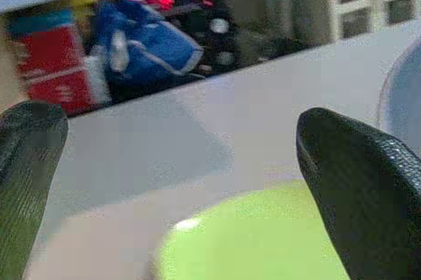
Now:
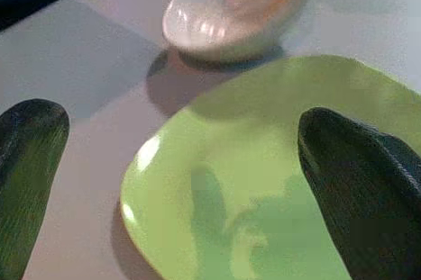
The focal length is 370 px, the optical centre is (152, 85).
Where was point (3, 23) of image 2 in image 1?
[116, 100]
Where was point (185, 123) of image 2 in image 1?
[222, 211]
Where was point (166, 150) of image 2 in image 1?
[201, 226]
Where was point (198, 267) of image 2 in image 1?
out of view
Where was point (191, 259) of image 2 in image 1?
out of view
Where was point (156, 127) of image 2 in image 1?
[201, 209]
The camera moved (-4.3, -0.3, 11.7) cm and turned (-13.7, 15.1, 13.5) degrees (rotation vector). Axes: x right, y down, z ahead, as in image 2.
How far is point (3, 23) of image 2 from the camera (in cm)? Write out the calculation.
Match in image 1: (116, 100)
Lens distortion: small
Without the rotation = (116, 100) rotated by (13.7, -15.1, -13.5) degrees = (6, 30)
Parallax in y = 30 - 23 = 7 px, too small to triangulate
Depth ≈ 78.3 cm
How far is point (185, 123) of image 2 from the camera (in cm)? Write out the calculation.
Match in image 1: (222, 211)
Lens distortion: small
Without the rotation = (222, 211) rotated by (13.7, -15.1, -13.5) degrees = (139, 110)
Parallax in x = 139 - 185 = -46 px
Pixels from centre = 139 - 152 = -13 px
Depth = (focal length · move right - pixels from centre · move ahead) / parallax = (370 · (-4.3) - (-13) · 11.7) / (-46) = (-1591 - (-152.1)) / (-46) = -1438.9 / (-46) = 31.3 cm
